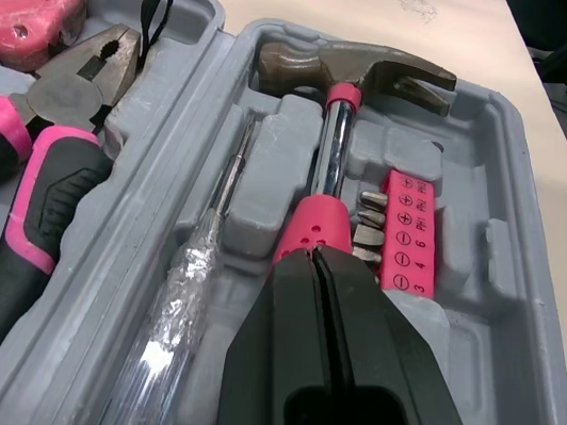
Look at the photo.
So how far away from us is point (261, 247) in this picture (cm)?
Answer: About 12.0 cm
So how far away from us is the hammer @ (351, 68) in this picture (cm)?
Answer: About 15.9 cm
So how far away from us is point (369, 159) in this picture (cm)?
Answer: About 14.5 cm
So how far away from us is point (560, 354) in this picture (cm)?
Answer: About 11.0 cm
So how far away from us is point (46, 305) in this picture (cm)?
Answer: About 9.2 cm
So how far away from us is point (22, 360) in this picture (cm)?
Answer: About 8.5 cm
